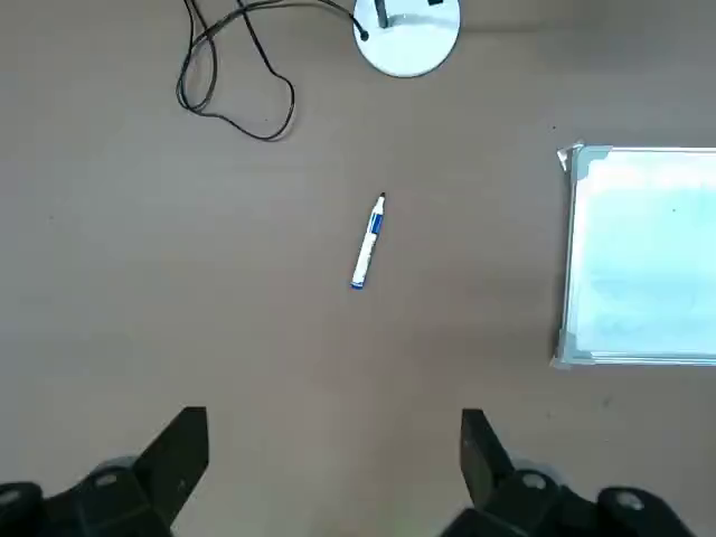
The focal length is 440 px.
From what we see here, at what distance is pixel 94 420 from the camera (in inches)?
25.65

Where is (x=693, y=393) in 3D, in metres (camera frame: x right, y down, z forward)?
(0.472, 0.168, 0.610)

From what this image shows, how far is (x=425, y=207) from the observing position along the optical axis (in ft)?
1.960

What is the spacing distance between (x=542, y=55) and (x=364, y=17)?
240 millimetres

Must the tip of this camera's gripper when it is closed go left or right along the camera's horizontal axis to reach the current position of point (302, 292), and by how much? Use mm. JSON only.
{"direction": "left", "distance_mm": 73}

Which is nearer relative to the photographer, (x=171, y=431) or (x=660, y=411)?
(x=171, y=431)

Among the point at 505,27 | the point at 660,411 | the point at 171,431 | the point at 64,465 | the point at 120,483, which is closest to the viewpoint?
the point at 120,483

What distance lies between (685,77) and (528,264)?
31.2cm

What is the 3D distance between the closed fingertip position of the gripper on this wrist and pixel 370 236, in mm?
453

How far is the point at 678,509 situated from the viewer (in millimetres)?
629

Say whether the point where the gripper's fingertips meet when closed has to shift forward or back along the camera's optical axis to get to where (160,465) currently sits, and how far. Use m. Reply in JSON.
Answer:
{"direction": "back", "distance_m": 0.048}

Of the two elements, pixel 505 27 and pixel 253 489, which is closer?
pixel 505 27

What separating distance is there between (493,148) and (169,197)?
0.455m

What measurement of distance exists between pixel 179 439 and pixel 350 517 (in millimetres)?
621

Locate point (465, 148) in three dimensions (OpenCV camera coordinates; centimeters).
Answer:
(14.3, -17.1, 58.6)

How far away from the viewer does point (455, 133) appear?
23.02 inches

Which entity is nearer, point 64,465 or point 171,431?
point 171,431

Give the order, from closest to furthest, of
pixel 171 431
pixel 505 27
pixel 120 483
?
pixel 120 483
pixel 171 431
pixel 505 27

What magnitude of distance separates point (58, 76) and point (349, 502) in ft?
2.428

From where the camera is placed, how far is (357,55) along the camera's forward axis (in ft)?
1.901

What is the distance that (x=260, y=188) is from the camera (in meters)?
0.605

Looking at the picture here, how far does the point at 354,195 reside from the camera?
1.968 feet

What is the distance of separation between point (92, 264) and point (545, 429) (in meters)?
0.699

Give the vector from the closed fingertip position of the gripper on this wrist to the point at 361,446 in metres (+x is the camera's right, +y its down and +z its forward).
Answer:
(0.011, 0.203, 0.482)

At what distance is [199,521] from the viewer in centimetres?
66.2

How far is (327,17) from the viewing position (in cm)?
57.6

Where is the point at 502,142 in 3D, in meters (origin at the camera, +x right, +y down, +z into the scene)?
(0.193, -0.178, 0.583)
